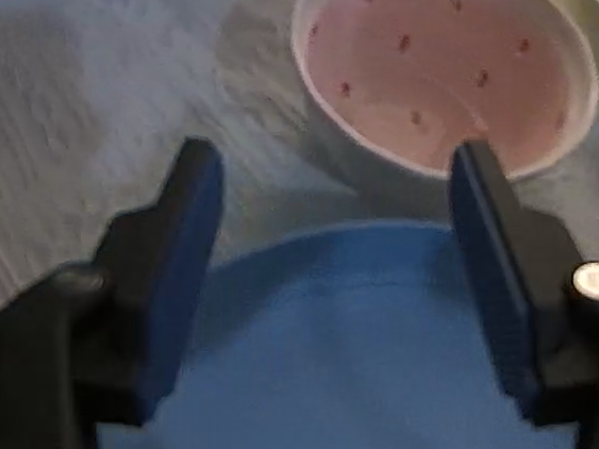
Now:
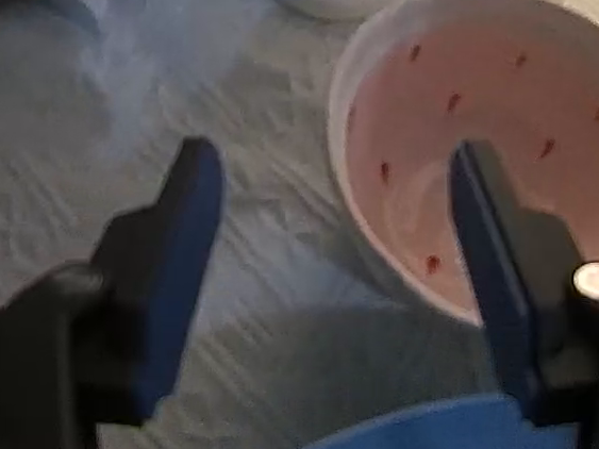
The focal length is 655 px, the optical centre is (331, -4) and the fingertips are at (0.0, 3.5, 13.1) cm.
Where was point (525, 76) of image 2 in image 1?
[461, 19]
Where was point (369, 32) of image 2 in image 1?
out of view
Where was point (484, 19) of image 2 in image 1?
out of view
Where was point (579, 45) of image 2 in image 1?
out of view
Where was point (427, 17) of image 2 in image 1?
out of view
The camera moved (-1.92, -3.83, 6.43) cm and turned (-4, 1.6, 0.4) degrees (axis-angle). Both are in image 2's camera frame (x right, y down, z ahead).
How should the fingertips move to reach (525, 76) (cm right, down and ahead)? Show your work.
Same point in image 1: (461, 19)
Lens distortion: small
Without the rotation = (461, 19) rotated by (4, -1.6, -0.4) degrees = (442, -28)
Shift in y = -28 − 76 = -104 px
Pixels from centre = -28 − (-4) = -24 px
Depth = (focal length × move down − pixels from centre × move ahead) ÷ shift = (655 × (-3.83) − (-24) × 6.43) ÷ (-104) = (-2508.65 − (-154.32)) ÷ (-104) = -2354.33 ÷ (-104) = 22.6 cm
Right of the camera ≈ 7.0 cm
Down from the camera ≈ 2.9 cm
Offset = (right, down, depth) − fingertips = (7.0, 2.9, 22.6) − (0.0, 3.5, 13.1) = (7.0, -0.6, 9.5) cm
If I closed now, would that point be between the fingertips? no
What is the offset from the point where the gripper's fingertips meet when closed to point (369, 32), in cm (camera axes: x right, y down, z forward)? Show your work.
Same point in image 1: out of view, so can't triangulate
Depth ≈ 19.1 cm
Right of the camera = (x − centre x) × depth ÷ focal length = (369 − 331) × 19.1 ÷ 655 = 1.1 cm
Down from the camera = (y − centre y) × depth ÷ focal length = (32 − (-4)) × 19.1 ÷ 655 = 1.0 cm
Offset = (right, down, depth) − fingertips = (1.1, 1.0, 19.1) − (0.0, 3.5, 13.1) = (1.1, -2.5, 6.0) cm
If I closed now, would that point be between the fingertips? no
